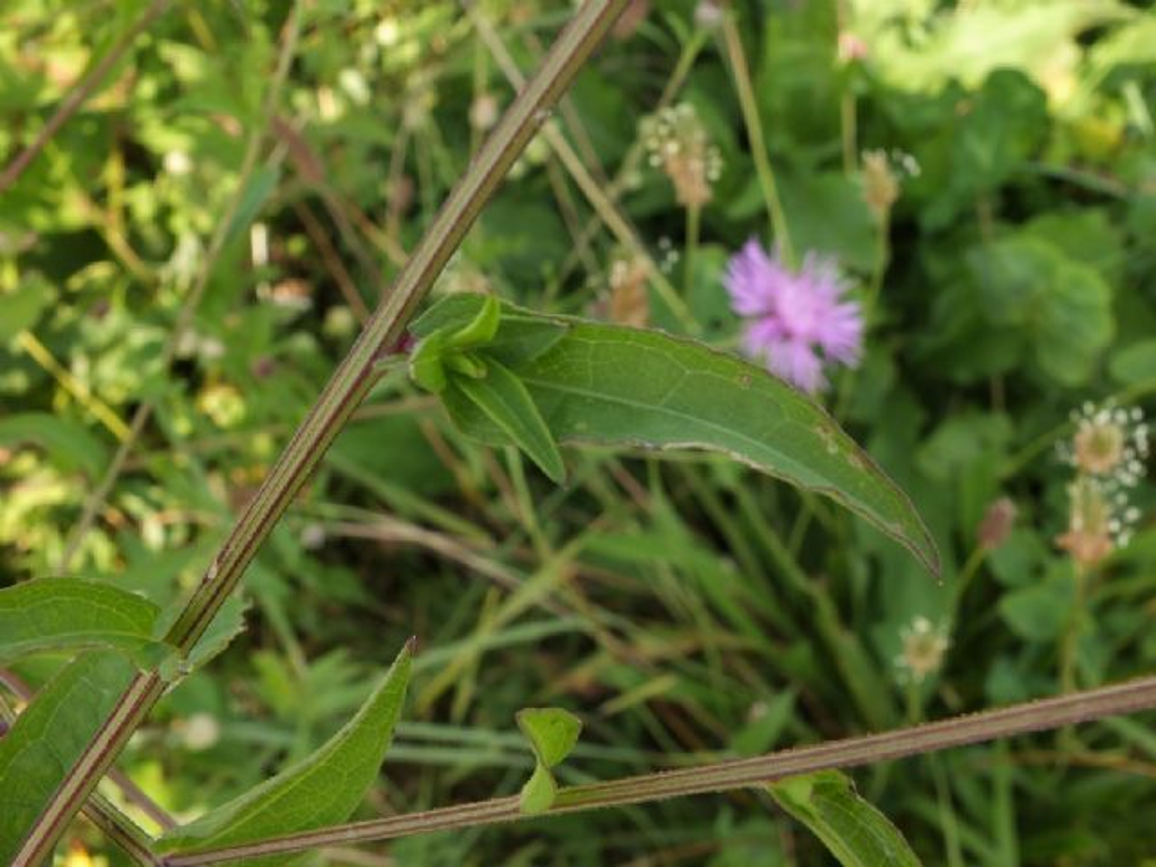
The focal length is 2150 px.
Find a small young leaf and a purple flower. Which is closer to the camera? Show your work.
Small young leaf: pixel (510, 414), depth: about 20.8 cm
Purple flower: pixel (793, 315), depth: about 41.7 cm
Comparison: 20.8 < 41.7
Closer to the camera: small young leaf
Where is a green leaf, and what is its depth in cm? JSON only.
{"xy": [696, 414], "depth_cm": 20.8}
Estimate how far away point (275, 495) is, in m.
0.198
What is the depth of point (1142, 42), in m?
0.475
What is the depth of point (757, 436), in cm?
20.7
